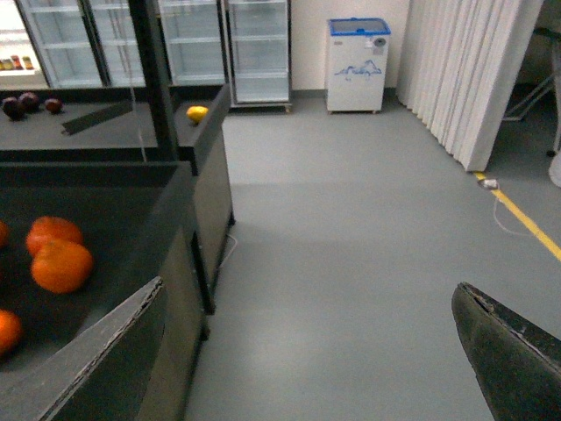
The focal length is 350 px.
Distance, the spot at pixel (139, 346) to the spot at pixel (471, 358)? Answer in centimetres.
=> Roughly 8.5 cm.
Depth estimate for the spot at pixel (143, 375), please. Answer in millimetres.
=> Roughly 86 mm.
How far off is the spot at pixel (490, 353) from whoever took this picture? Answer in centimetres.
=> Roughly 8.4 cm.
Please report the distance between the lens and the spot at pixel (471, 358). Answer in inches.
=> Roughly 3.6 in.
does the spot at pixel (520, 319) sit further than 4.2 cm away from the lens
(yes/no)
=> Yes.
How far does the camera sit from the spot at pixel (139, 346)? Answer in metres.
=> Roughly 0.083 m.
